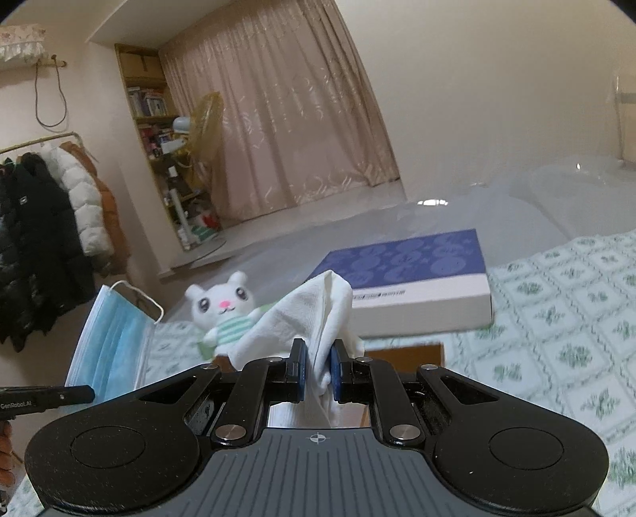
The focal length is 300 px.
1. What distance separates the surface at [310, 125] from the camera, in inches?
71.9 inches
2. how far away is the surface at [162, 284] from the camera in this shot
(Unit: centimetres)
167.4 centimetres
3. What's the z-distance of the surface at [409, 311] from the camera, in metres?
0.413 metres
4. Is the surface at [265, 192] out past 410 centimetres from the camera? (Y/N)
N
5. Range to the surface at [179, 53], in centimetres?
168.1 centimetres
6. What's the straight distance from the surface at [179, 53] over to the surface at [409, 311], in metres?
2.535 metres
